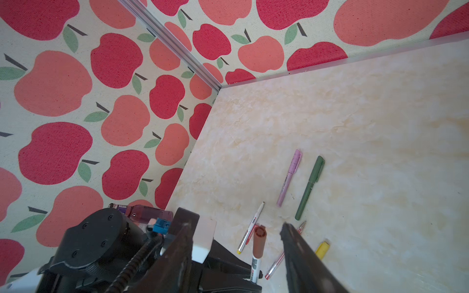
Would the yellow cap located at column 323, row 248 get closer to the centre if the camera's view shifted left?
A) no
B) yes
A
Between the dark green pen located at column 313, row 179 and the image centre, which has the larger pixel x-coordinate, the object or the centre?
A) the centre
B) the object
B
